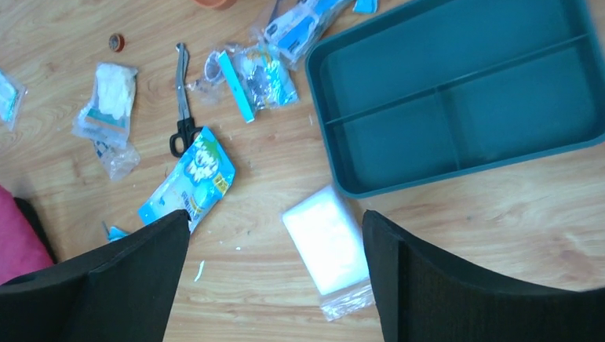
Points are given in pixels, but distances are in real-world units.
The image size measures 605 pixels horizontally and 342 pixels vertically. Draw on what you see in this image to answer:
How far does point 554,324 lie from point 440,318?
0.095ft

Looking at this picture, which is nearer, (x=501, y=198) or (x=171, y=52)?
(x=501, y=198)

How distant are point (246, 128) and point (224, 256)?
161 mm

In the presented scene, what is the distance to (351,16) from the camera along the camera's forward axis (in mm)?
341

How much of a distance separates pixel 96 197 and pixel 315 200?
0.378 m

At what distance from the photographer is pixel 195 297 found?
1.434 ft

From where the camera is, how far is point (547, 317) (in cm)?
4.7

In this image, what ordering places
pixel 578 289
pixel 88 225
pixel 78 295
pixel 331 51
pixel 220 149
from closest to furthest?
pixel 78 295, pixel 578 289, pixel 331 51, pixel 220 149, pixel 88 225

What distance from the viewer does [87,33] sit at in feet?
1.674

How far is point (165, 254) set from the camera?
0.117 meters

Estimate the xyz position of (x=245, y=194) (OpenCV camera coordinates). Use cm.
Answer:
(-6.9, 2.8, 40.1)

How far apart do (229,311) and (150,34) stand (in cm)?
38.5

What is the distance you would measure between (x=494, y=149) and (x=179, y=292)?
410 millimetres

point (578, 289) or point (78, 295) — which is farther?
point (578, 289)

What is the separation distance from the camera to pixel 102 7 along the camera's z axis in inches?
19.47

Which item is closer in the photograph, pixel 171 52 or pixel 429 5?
pixel 429 5

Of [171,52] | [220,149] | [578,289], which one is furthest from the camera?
[171,52]

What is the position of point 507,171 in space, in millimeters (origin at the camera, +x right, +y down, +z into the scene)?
(174, 0, 292)

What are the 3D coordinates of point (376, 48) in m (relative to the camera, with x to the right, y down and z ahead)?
(0.071, -0.120, 0.332)

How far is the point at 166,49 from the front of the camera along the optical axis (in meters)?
0.444

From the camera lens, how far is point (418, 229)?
1.060 feet

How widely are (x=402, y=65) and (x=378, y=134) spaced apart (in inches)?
2.67

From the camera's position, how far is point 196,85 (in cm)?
40.5
